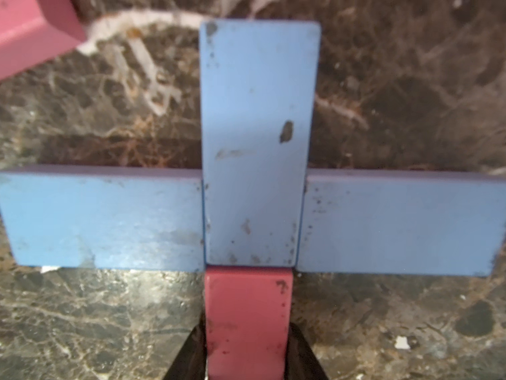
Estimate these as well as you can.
(1) Right or left: which way to slide the gripper toward the blue bar near 102,217?
Solution: left
(2) the depth at the blue block near 246,221?
Solution: 6.6cm
(3) How far are the pincers' tips from the pink block near 249,294?
Solution: 3.3cm
(4) I'm the arm. In my wrist camera, how far is the blue block near 246,221 above or below where I'm pointing?
Solution: 5.5cm up
